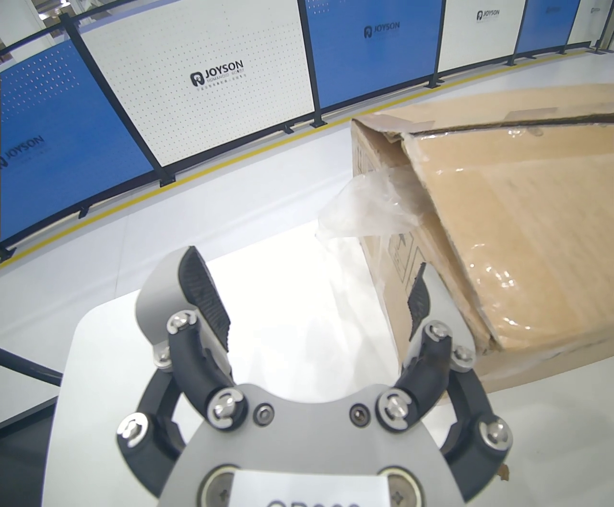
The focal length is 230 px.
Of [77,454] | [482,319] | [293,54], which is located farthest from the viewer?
[293,54]

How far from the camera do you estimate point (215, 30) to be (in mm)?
1468

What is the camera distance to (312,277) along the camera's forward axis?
12.21 inches

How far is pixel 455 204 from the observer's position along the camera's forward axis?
107 mm

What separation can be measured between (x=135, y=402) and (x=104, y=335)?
0.395 feet

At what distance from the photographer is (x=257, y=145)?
2.083 m

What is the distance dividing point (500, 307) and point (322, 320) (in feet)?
0.663

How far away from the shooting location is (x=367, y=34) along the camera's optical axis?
1841mm

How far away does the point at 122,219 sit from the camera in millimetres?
1639

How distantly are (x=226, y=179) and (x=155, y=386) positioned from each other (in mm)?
1925

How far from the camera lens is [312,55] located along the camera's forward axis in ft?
5.935

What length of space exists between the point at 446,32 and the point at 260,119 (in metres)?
2.022

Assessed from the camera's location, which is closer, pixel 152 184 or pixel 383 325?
pixel 383 325

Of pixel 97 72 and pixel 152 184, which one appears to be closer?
pixel 97 72

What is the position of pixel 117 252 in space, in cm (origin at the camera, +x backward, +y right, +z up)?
(-139.8, -123.7, 0.5)

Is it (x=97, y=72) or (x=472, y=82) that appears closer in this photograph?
(x=97, y=72)

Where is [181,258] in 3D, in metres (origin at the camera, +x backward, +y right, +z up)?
(-0.097, -0.056, -0.002)

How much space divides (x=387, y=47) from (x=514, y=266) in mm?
2723

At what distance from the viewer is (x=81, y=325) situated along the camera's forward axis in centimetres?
31.3

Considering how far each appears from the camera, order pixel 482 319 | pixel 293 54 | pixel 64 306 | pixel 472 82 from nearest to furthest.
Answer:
1. pixel 482 319
2. pixel 64 306
3. pixel 293 54
4. pixel 472 82

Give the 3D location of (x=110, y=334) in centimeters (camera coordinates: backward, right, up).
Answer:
(-29.8, -27.8, -11.1)

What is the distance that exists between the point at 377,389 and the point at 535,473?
0.733 feet

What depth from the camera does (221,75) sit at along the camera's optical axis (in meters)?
1.648
